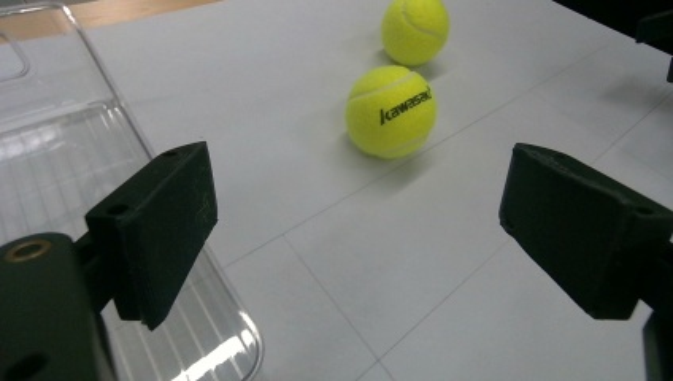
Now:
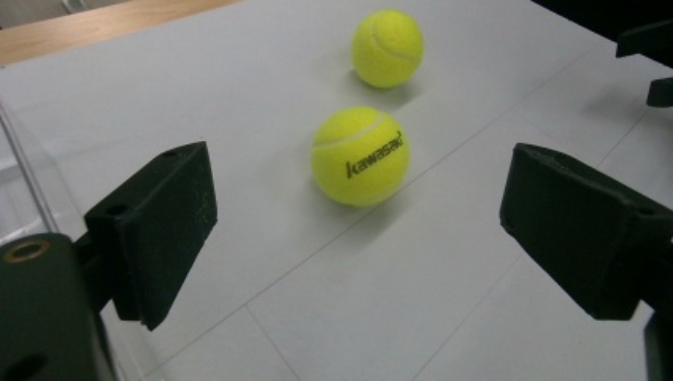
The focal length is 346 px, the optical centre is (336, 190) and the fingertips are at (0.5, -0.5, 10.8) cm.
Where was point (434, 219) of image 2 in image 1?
[457, 177]
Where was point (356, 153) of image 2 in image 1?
[390, 101]
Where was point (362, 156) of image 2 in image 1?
[395, 104]
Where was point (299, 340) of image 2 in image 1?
[331, 267]
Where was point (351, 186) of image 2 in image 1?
[383, 133]
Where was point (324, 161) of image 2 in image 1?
[359, 110]
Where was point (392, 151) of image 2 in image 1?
[422, 102]
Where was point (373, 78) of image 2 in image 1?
[401, 55]
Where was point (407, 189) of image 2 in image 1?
[432, 150]
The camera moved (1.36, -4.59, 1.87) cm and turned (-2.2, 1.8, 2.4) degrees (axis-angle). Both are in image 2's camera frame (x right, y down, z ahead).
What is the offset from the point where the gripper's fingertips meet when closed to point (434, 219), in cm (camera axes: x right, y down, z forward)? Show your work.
In image 1: (457, 177)
Lens distortion: small
Without the rotation = (457, 177) rotated by (2.2, -1.8, -2.4) degrees = (444, 159)
Shift in y = 159 - 219 = -60 px
Pixels from centre = 159 - 190 = -31 px
Depth = (focal length * move down - pixels from centre * move ahead) / shift = (346 * (-4.59) - (-31) * 1.87) / (-60) = (-1588.14 - (-57.97)) / (-60) = -1530.17 / (-60) = 25.5 cm
Right of the camera = (x - centre x) * depth / focal length = (434 - 336) * 25.5 / 346 = 7.2 cm
Down from the camera = (y - centre y) * depth / focal length = (219 - 190) * 25.5 / 346 = 2.1 cm
From the fingertips = (right, down, depth) - fingertips = (7.2, 2.1, 25.5) - (0.5, -0.5, 10.8) = (6.7, 2.6, 14.7) cm
Is that point where the fingertips would close? no
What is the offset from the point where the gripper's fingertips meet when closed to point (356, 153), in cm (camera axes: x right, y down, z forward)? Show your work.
In image 1: (390, 101)
Lens distortion: small
Without the rotation = (390, 101) rotated by (2.2, -1.8, -2.4) degrees = (375, 85)
Shift in y = 85 - 153 = -68 px
Pixels from centre = 85 - 190 = -105 px
Depth = (focal length * move down - pixels from centre * move ahead) / shift = (346 * (-4.59) - (-105) * 1.87) / (-68) = (-1588.14 - (-196.35)) / (-68) = -1391.79 / (-68) = 20.5 cm
Right of the camera = (x - centre x) * depth / focal length = (356 - 336) * 20.5 / 346 = 1.2 cm
Down from the camera = (y - centre y) * depth / focal length = (153 - 190) * 20.5 / 346 = -2.2 cm
From the fingertips = (right, down, depth) - fingertips = (1.2, -2.2, 20.5) - (0.5, -0.5, 10.8) = (0.7, -1.7, 9.7) cm
Is that point where the fingertips would close? no
